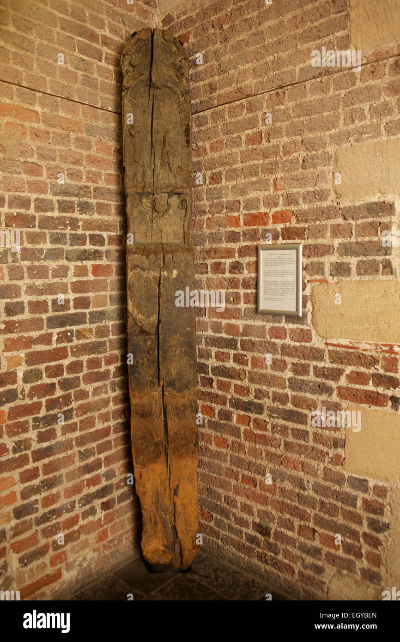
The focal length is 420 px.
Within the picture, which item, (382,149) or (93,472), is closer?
(382,149)

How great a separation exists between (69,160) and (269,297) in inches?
53.9

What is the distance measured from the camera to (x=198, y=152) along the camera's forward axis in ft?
8.85

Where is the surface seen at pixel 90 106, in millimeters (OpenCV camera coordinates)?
(-639, -1247, 2465)

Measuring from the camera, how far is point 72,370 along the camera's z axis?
245 centimetres

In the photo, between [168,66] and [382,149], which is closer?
[382,149]

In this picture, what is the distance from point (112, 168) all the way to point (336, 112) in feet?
4.33

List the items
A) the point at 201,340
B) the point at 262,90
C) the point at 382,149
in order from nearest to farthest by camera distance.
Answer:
the point at 382,149 → the point at 262,90 → the point at 201,340

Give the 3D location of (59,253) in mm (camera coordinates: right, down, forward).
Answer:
(-779, -376, 2352)

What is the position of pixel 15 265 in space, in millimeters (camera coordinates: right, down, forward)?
(-940, -282, 2162)

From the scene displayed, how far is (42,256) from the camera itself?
2275 mm

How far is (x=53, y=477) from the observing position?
2.37 metres

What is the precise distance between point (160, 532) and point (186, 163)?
224cm

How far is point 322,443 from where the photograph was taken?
227cm

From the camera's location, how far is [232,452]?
8.79ft

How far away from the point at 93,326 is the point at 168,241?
0.68m

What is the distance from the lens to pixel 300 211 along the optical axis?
7.45ft

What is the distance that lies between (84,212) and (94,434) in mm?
1332

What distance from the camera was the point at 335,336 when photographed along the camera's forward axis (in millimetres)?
2188

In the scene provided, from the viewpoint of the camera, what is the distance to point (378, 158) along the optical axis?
6.52 ft

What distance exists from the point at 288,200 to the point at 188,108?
2.83 feet

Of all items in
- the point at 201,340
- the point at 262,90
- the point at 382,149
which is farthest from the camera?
the point at 201,340
